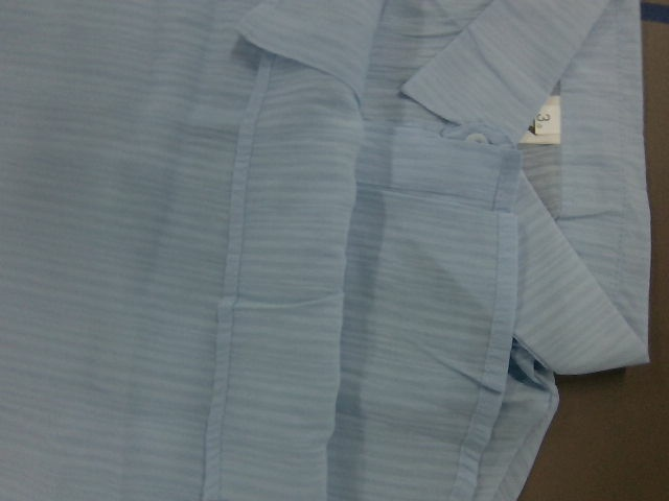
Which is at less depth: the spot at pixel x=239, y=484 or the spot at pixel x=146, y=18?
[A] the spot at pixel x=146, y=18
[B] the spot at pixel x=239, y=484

B

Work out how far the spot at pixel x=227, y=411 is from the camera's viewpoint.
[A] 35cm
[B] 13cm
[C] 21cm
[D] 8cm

C

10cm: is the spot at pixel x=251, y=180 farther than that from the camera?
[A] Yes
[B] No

A

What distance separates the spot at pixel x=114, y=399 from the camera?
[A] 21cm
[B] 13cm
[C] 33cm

A

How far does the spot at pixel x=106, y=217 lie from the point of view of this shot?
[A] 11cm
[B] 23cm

B

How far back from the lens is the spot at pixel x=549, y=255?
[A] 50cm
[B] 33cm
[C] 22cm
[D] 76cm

C

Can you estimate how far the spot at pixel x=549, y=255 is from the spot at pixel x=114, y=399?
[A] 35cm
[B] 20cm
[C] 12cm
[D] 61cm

B

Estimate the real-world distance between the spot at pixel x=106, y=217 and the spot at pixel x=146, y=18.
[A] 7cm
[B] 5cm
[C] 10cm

C

